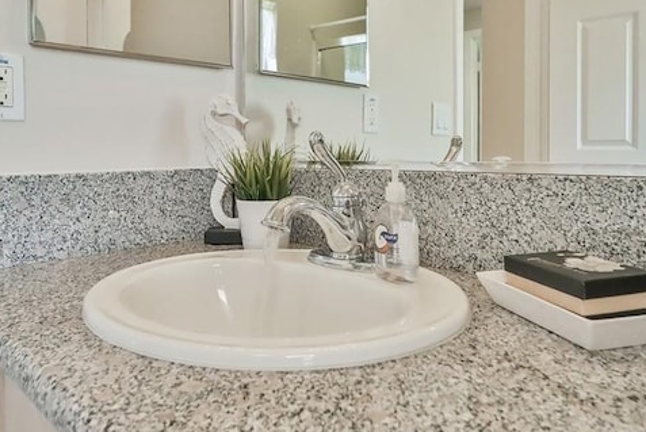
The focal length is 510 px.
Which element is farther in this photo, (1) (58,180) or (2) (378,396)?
(1) (58,180)

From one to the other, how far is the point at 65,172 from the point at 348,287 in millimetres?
621

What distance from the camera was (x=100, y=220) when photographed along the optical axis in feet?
3.43

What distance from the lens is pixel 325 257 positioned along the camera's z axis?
0.85 m

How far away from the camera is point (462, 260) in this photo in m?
0.83

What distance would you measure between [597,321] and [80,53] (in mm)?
996

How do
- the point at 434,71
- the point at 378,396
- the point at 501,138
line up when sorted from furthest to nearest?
the point at 434,71 → the point at 501,138 → the point at 378,396

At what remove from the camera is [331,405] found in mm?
395

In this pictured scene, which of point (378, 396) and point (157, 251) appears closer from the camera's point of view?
point (378, 396)

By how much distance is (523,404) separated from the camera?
394mm

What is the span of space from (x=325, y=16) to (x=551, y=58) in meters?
0.68

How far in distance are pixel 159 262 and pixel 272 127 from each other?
1.81 feet

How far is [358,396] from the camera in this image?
16.1 inches

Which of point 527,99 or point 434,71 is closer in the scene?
point 527,99

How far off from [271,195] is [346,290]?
0.35 meters

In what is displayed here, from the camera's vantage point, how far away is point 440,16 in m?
0.97

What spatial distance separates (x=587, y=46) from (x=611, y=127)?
4.8 inches

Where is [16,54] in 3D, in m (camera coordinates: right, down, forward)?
(-0.56, -0.29, 0.93)

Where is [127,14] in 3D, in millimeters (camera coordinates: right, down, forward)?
(-413, -427, 1068)

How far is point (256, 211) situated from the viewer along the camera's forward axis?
103 cm

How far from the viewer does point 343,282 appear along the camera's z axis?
2.55ft

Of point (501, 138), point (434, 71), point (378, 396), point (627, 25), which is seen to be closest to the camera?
point (378, 396)

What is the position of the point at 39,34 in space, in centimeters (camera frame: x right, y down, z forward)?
(-53, -34, 94)
